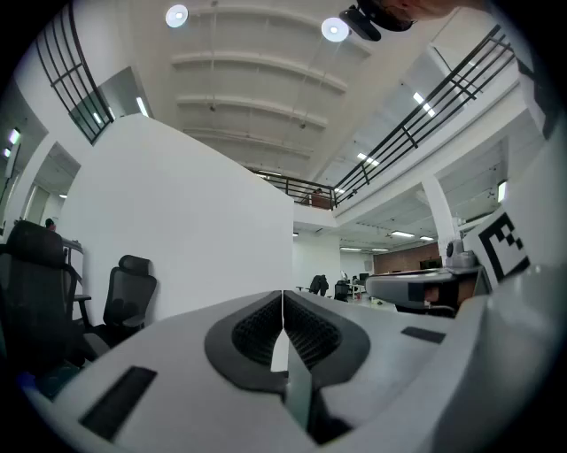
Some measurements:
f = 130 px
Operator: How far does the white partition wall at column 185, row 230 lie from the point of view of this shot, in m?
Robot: 1.132
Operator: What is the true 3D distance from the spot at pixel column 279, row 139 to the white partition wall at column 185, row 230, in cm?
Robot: 545.8
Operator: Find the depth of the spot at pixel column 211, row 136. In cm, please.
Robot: 457.5
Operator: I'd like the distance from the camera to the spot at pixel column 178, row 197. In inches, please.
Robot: 47.1
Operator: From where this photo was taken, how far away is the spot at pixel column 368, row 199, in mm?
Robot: 2404
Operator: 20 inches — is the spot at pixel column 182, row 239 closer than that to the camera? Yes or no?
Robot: No
